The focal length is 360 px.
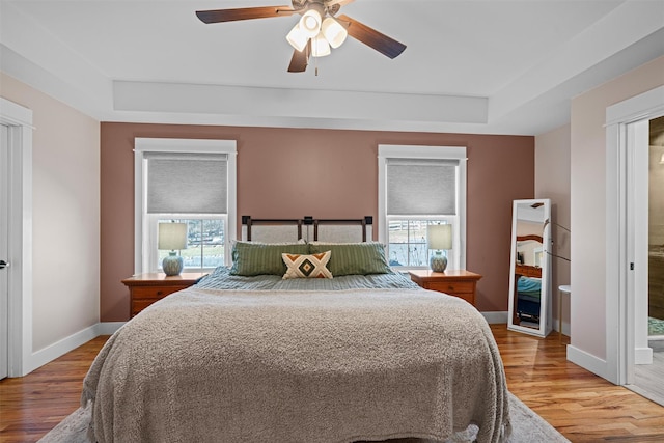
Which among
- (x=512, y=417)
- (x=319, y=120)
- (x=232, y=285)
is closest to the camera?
(x=512, y=417)

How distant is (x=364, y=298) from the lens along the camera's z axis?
2.30 meters

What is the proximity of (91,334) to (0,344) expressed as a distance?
1.08m

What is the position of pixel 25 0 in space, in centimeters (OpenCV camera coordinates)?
(-205, -148, 239)

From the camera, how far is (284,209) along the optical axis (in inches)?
173

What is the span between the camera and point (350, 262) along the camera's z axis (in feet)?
11.3

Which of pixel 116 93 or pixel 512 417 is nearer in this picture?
pixel 512 417

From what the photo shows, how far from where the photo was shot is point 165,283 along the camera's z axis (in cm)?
357

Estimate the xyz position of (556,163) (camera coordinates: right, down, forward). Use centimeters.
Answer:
(276, -71, 439)

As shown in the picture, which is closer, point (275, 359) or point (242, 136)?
point (275, 359)

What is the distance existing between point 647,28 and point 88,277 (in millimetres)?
5387

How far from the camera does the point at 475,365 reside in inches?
73.1

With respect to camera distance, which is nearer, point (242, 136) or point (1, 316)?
point (1, 316)

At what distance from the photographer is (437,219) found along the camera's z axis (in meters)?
4.68

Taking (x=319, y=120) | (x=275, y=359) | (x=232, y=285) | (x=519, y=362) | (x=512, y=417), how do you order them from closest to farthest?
(x=275, y=359)
(x=512, y=417)
(x=232, y=285)
(x=519, y=362)
(x=319, y=120)

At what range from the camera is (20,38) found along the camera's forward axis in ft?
8.49

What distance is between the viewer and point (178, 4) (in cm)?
244

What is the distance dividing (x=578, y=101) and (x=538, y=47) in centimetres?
77

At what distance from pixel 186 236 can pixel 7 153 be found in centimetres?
163

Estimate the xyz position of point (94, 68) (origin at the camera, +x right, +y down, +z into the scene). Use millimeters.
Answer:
(-2262, -1455, 3412)

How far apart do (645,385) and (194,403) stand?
11.4 feet

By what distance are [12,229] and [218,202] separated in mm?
1867

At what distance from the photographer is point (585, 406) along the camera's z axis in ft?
8.50
